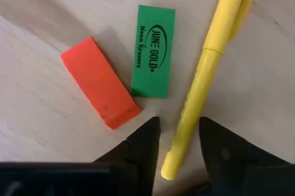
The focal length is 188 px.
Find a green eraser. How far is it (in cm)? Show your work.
Location: (152, 59)
Edge pixels: (148, 97), (157, 7)
Size in pixels = √((157 - 148)² + (97 - 7)²) = 90 px
Physical size ≈ 4.6 cm
Distance = focal length × physical size / size in pixels = 188 × 4.6 / 90 = 9.6 cm
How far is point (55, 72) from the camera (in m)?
0.096
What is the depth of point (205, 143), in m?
0.093
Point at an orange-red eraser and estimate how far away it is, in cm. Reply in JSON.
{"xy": [99, 82], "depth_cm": 9.3}
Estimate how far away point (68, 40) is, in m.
0.095
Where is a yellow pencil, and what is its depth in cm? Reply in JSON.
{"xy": [201, 87], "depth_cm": 9.7}
